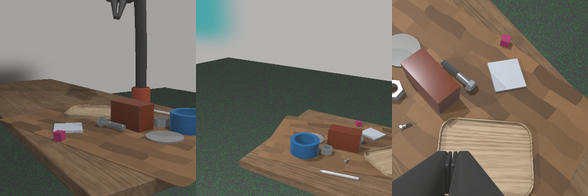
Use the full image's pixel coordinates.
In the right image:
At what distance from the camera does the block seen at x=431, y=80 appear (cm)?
around 39.2 cm
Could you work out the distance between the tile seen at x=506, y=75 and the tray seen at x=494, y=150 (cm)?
around 17.8 cm
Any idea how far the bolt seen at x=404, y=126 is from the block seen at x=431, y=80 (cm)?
around 11.2 cm
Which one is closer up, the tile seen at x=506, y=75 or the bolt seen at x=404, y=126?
the bolt
